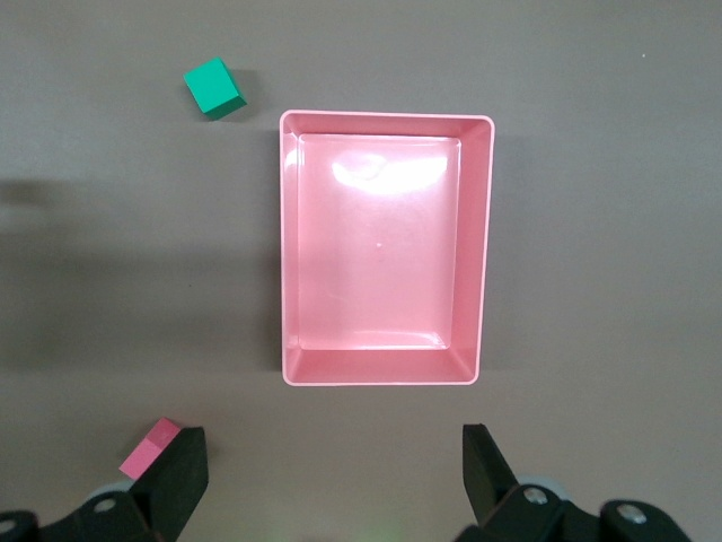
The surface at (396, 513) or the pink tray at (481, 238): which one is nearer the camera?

The pink tray at (481, 238).

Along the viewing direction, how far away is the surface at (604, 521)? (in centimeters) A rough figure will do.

10cm.

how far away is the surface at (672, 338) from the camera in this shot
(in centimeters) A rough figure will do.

65cm.

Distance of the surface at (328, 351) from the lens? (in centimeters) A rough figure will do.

62cm.

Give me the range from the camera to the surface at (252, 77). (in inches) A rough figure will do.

22in.

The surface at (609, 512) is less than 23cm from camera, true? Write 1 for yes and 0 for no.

1

